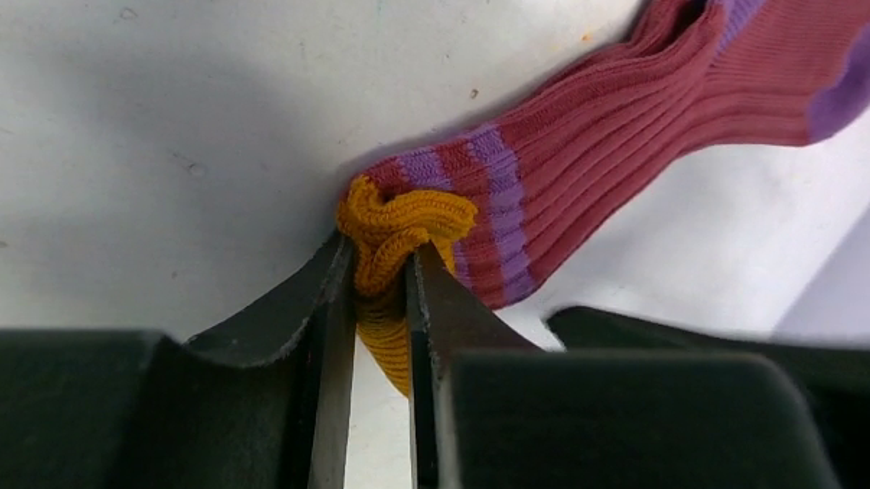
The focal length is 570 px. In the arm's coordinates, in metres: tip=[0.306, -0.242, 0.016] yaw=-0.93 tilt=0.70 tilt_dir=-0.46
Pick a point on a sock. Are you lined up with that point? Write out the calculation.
Sock: pixel (746, 52)
Where the gripper would land if lowered vertically: (367, 222)
Offset right in the image ≈ 0.156 m
Offset up in the image ≈ 0.018 m
Image right, in the arm's axes = (cos(yaw), sin(yaw)) = (cos(-0.93), sin(-0.93)) = (0.598, -0.802)
Image up, in the arm's axes = (-sin(yaw), cos(yaw)) = (0.802, 0.598)
Move = offset right · image right + offset up · image up = 0.156 · (0.598, -0.802) + 0.018 · (0.802, 0.598) = (0.108, -0.114) m
Target = tip + move = (0.306, -0.242) + (0.108, -0.114) = (0.414, -0.356) m
Length of the move = √(0.108² + (-0.114)²) = 0.157 m
Lined up (within 0.02 m)? 0.157 ≥ 0.02, so no
